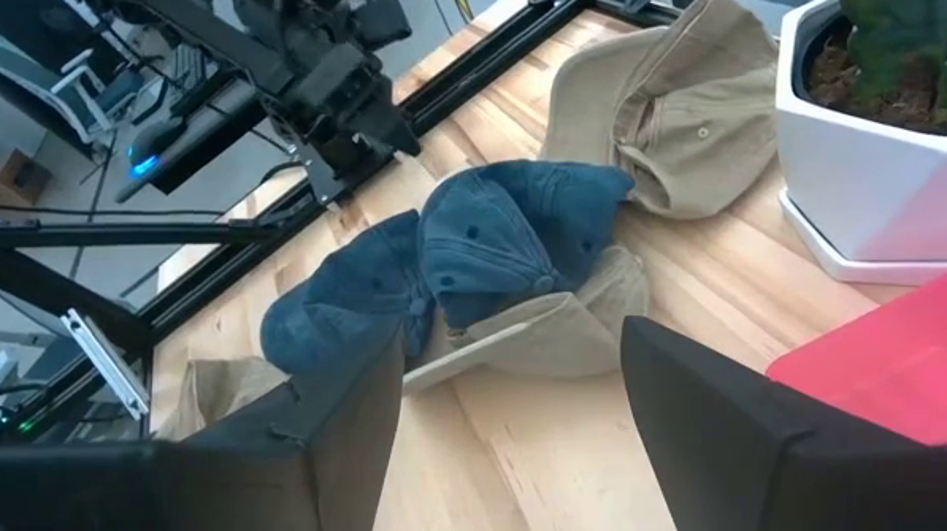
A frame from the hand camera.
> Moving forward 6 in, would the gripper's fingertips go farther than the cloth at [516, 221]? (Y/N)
N.
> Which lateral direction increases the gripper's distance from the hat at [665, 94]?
Left.
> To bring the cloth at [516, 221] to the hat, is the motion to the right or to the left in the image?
Right.
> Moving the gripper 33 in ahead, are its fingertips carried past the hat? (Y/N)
Y.
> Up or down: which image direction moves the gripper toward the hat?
Up.
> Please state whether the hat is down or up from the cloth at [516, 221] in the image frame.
Up.
